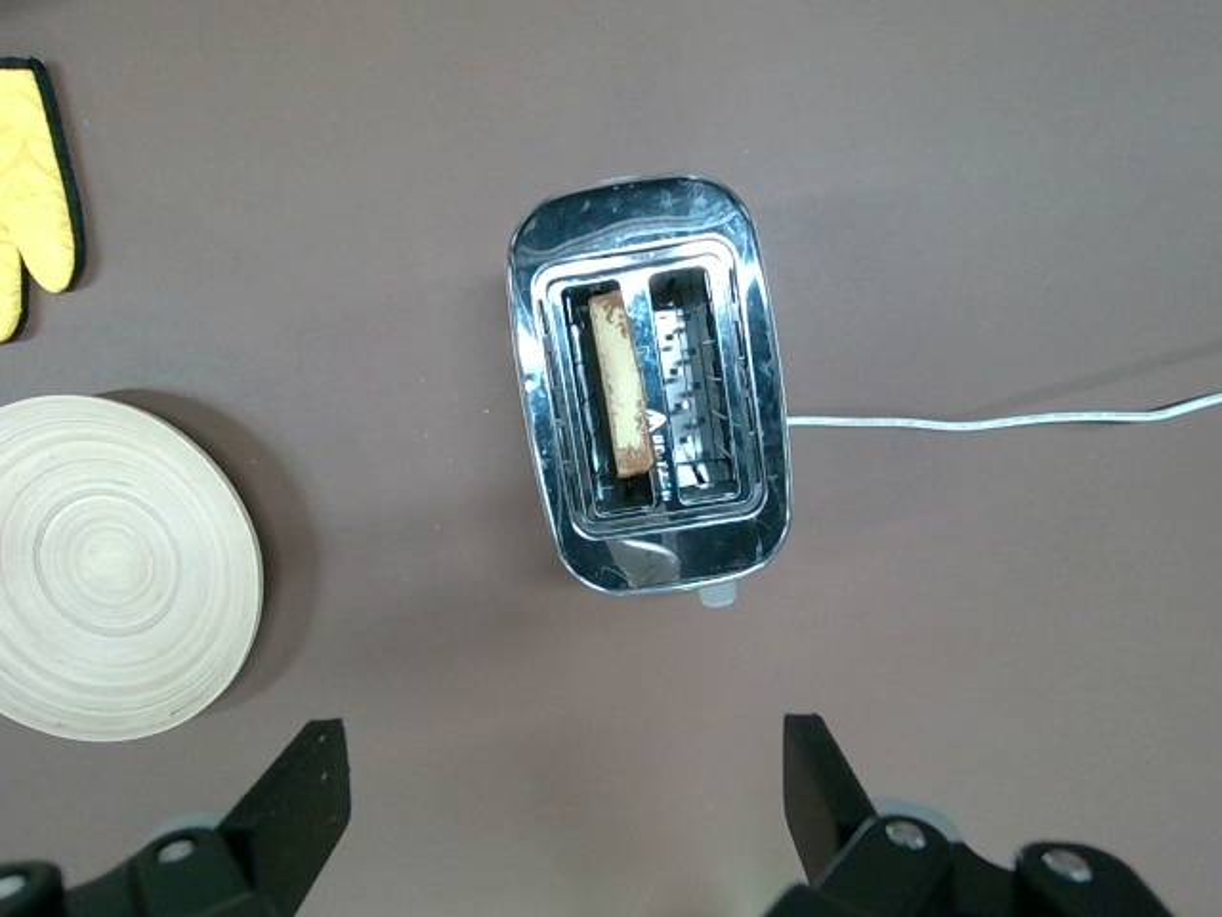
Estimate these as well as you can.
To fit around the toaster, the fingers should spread 152 mm.
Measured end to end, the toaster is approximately 246 mm.
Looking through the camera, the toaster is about 438 mm away.
